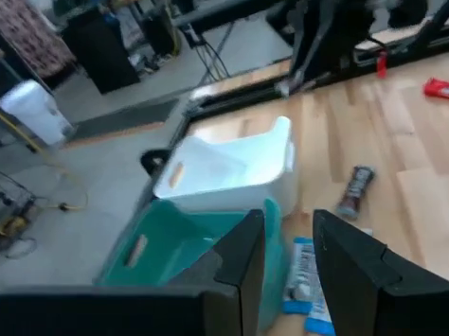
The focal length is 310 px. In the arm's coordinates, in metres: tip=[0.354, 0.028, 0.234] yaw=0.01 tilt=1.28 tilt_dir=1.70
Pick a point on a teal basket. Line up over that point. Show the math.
Teal basket: at (173, 236)
Spot straight below the gripper: below the picture
Error right in the picture ~ -0.221 m
Error up in the picture ~ 0.211 m
Picture right, in the arm's axes = (cos(yaw), sin(yaw)) = (cos(0.01), sin(0.01)) = (1.000, 0.010)
Picture up, in the arm's axes = (-sin(yaw), cos(yaw)) = (-0.010, 1.000)
Move = error right * picture right + error up * picture up = -0.221 * (1.000, 0.010) + 0.211 * (-0.010, 1.000) = (-0.223, 0.209) m
Target = tip + move = (0.354, 0.028) + (-0.223, 0.209) = (0.131, 0.237) m
Distance to move = sqrt((-0.223)**2 + 0.209**2) = 0.306 m
Lined up before moving (within 0.02 m)? 0.306 >= 0.02, so no
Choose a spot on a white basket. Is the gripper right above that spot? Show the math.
White basket: at (222, 176)
Spot straight below the gripper: below the picture
Error right in the picture ~ -0.167 m
Error up in the picture ~ 0.341 m
Picture right, in the arm's axes = (cos(yaw), sin(yaw)) = (cos(0.01), sin(0.01)) = (1.000, 0.010)
Picture up, in the arm's axes = (-sin(yaw), cos(yaw)) = (-0.010, 1.000)
Move = error right * picture right + error up * picture up = -0.167 * (1.000, 0.010) + 0.341 * (-0.010, 1.000) = (-0.170, 0.339) m
Target = tip + move = (0.354, 0.028) + (-0.170, 0.339) = (0.184, 0.367) m
Distance to move = sqrt((-0.170)**2 + 0.339**2) = 0.379 m
Lined up (within 0.02 m)? 0.379 >= 0.02, so no
